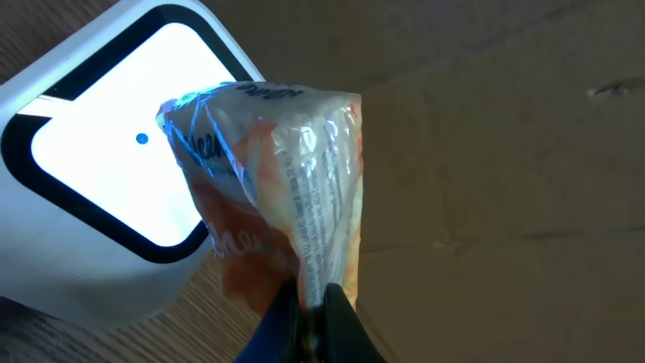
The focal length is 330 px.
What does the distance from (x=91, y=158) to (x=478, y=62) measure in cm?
18.4

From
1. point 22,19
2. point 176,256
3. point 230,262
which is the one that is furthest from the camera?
point 22,19

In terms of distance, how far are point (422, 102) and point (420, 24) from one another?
4.5 centimetres

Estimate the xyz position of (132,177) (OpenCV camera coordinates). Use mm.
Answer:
(-66, -1, 115)

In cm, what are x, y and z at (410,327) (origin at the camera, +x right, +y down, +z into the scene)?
(10.2, 16.5, 36.5)

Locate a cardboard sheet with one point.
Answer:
[505, 151]

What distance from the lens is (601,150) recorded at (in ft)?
0.588

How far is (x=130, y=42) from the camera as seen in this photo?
11.4cm

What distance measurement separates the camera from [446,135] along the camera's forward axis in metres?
0.208

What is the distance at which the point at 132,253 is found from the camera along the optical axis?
11.5 centimetres

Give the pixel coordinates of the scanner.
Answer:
(90, 172)

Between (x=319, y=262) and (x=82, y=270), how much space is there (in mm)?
85

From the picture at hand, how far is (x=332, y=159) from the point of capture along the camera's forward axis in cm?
8.0

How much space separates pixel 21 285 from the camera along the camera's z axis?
106 mm

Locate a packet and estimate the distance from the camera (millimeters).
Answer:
[271,182], 72 millimeters

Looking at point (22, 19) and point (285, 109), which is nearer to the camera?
point (285, 109)

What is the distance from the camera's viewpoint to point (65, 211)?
102mm

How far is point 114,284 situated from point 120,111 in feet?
0.200

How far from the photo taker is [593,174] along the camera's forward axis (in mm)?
189

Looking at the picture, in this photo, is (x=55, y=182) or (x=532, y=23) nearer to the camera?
(x=55, y=182)
